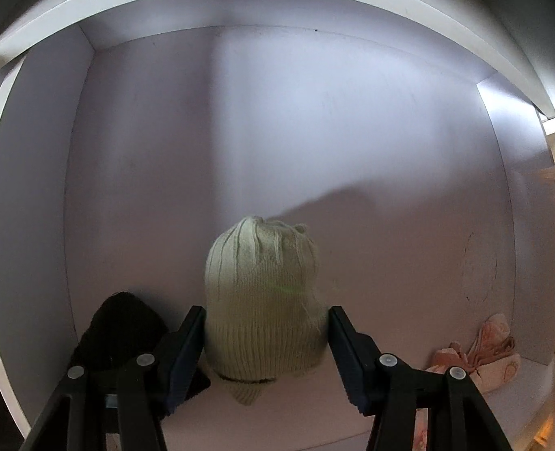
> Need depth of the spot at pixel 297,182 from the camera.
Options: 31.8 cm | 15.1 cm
15.1 cm
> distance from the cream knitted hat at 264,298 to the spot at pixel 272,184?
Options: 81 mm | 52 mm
81 mm
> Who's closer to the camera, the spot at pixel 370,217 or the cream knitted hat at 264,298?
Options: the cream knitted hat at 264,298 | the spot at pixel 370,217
the cream knitted hat at 264,298
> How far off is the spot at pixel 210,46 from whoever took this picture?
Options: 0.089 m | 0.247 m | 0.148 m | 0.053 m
0.148 m
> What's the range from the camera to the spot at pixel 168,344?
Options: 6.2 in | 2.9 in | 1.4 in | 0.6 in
2.9 in
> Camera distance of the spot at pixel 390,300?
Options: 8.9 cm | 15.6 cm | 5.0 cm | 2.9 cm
15.6 cm
